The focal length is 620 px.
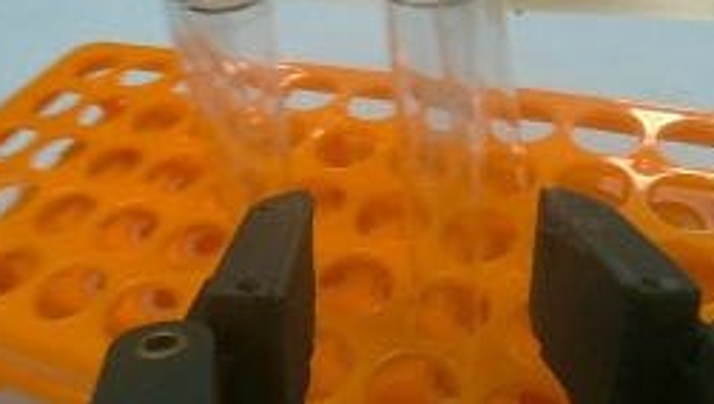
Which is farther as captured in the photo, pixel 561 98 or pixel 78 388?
pixel 561 98

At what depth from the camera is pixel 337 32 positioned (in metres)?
0.331

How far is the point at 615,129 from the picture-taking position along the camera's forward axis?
173 millimetres

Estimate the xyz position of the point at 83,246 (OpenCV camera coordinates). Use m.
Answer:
(-0.071, 0.012, 0.164)

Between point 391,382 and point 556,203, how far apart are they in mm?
52

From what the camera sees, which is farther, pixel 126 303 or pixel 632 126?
pixel 632 126

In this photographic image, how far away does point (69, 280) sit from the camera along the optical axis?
6.20 inches

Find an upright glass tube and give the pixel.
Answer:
(448, 120)

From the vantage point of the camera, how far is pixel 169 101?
21.0 centimetres

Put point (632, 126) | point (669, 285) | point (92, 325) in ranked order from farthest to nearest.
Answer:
point (632, 126)
point (92, 325)
point (669, 285)

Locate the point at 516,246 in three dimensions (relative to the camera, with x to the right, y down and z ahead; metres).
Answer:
(0.038, 0.011, 0.144)

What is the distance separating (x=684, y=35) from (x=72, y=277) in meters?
0.270

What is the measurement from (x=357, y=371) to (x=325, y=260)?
3.2 centimetres

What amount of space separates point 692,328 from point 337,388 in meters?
0.073

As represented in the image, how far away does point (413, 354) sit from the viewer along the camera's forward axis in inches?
4.93

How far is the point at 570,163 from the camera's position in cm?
16.0

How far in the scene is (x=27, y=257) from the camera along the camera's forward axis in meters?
0.167

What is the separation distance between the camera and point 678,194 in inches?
5.89
